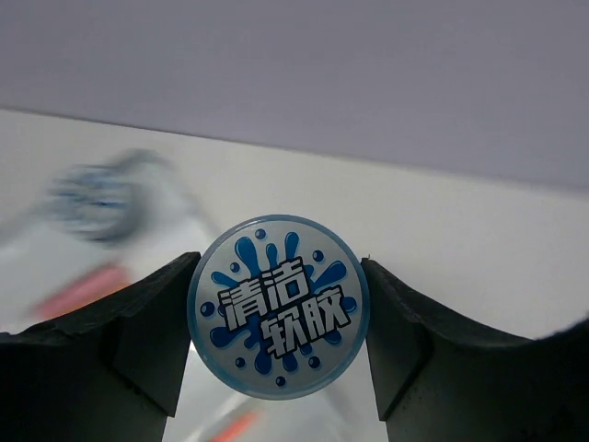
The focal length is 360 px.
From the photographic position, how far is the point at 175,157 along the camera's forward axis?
394mm

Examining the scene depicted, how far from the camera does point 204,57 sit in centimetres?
28.5

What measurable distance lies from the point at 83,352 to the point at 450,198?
16.49 inches

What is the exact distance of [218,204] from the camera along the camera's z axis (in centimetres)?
38.6

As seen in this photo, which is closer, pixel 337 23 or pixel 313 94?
pixel 337 23

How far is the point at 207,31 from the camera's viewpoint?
10.13 inches

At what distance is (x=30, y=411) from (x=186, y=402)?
312 millimetres

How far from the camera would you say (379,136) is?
39.3cm

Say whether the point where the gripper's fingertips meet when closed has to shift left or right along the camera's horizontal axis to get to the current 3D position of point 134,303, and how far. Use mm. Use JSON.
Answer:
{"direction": "left", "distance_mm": 35}

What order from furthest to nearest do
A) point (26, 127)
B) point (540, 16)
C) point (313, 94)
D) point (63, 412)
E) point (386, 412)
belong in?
point (26, 127)
point (313, 94)
point (540, 16)
point (386, 412)
point (63, 412)

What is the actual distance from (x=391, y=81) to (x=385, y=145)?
0.394 feet

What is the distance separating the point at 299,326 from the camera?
0.120 meters

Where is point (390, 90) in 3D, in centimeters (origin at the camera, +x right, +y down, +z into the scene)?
(8.3, -11.6, 31.2)

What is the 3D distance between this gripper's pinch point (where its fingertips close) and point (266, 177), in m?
0.261

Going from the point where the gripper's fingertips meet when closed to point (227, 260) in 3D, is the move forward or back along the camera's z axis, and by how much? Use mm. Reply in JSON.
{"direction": "back", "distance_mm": 26}

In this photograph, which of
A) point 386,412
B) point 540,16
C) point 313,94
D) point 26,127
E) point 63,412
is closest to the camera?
point 63,412

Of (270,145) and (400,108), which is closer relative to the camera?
(400,108)

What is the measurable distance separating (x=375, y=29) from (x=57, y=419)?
0.268 metres

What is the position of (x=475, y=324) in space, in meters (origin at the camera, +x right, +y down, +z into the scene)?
(0.040, 0.022, 0.080)

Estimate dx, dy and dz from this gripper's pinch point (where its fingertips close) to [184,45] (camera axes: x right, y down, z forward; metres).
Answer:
(-0.077, -0.152, 0.123)

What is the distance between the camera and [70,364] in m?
0.062

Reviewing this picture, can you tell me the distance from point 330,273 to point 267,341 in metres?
0.031

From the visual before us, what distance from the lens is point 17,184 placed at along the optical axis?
36.7 cm

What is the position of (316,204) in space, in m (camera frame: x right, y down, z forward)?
(0.024, -0.021, 0.398)

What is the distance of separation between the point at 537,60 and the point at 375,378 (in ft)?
0.908

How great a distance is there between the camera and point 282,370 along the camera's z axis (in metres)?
0.118

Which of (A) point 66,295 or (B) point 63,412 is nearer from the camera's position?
(B) point 63,412
